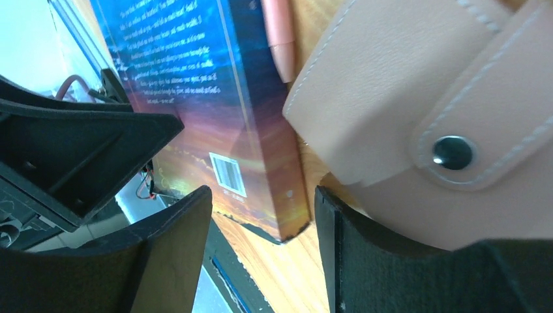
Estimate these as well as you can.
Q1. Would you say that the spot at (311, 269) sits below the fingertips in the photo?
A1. yes

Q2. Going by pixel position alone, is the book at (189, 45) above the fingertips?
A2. yes

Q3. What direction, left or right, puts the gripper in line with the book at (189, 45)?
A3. left

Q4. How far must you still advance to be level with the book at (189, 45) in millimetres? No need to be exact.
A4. about 50 millimetres

